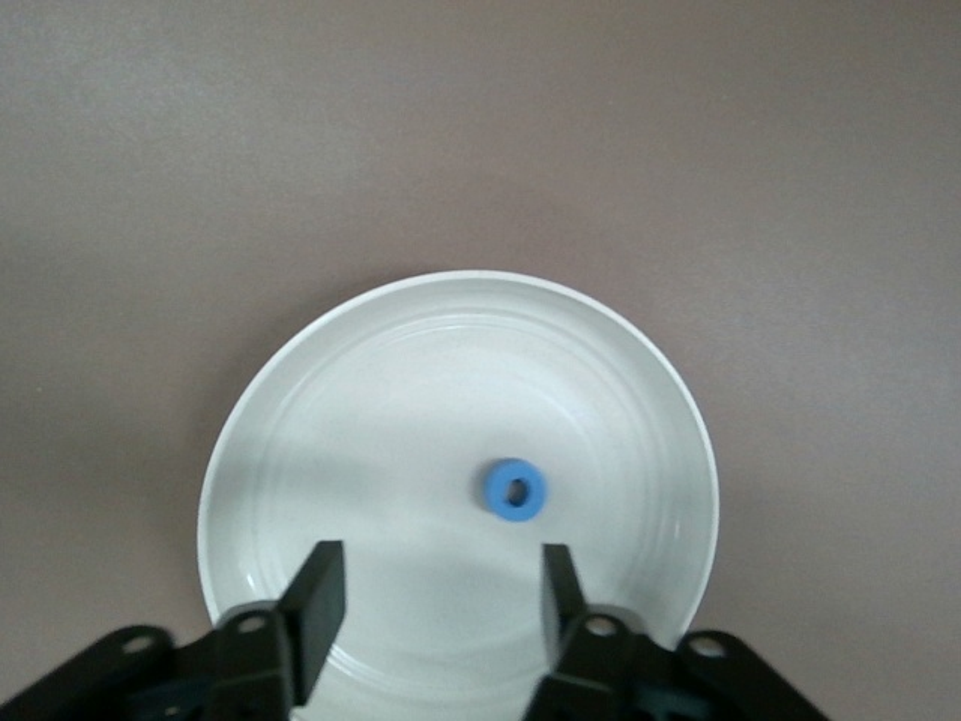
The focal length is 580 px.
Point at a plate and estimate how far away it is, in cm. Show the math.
Position in the image: (365, 436)
Opposite edges: (201, 495), (716, 495)
Size in the image = 716 - 201 = 515 px
Real size ≈ 19.5 cm
Depth = focal length × real size / size in the image = 580 × 19.5 / 515 = 22.0 cm
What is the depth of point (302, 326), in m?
0.23
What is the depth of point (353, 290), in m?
0.23
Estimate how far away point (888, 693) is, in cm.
28.9
